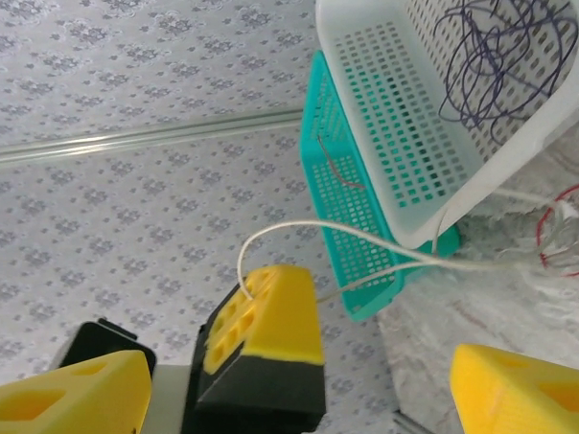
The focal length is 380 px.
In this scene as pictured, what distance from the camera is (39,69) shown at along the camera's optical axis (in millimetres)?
627

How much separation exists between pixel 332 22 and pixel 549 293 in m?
0.397

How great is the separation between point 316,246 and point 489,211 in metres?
0.513

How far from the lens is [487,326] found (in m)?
0.426

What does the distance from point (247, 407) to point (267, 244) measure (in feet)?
2.290

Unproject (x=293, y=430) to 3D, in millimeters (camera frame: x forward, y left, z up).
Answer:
(183, -2, -106)

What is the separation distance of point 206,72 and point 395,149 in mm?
465

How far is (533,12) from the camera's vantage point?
28.9 centimetres

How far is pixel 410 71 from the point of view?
0.444m

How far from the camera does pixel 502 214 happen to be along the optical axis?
37.2cm

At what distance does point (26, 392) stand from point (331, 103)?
595 mm

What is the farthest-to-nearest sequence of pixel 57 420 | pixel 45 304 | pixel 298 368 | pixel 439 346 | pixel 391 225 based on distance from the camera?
pixel 45 304, pixel 439 346, pixel 391 225, pixel 298 368, pixel 57 420

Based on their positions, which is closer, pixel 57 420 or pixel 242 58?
pixel 57 420

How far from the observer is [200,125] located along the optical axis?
0.889 metres

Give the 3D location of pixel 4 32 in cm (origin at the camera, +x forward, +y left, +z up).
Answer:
(54.3, 40.9, 26.5)

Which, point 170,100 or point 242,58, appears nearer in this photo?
point 242,58

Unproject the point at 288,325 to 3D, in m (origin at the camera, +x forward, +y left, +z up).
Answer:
(0.156, 0.001, -0.045)

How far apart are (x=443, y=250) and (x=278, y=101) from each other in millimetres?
590

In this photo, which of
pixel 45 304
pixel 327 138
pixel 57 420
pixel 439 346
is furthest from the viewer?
pixel 45 304

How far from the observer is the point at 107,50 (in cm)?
61.8

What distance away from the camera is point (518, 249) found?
0.360 metres

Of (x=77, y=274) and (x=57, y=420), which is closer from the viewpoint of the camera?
(x=57, y=420)

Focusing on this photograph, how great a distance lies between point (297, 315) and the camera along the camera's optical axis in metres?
0.159
